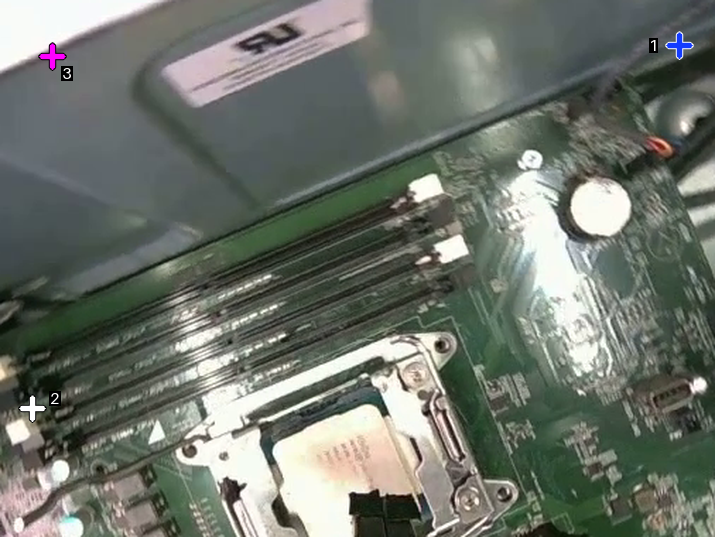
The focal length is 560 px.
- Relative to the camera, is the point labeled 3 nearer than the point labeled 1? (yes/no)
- Yes
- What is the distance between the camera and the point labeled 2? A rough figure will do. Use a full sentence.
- Relative to the camera, the point labeled 2 sits at a depth of 0.18 meters.
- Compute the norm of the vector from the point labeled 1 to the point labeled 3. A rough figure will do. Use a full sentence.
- A string stretched from the point labeled 1 to the point labeled 3 would measure 0.22 meters.
